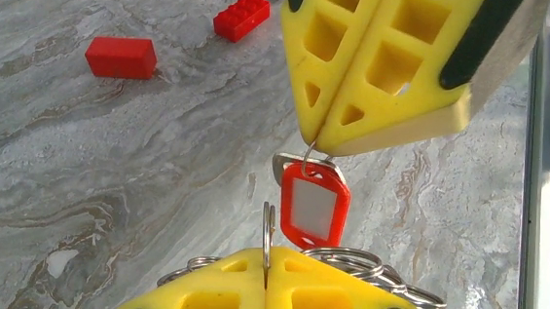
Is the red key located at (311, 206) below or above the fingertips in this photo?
Above
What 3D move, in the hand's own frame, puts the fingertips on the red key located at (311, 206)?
Right: 1.5 cm, up: 0.1 cm and forward: 2.5 cm
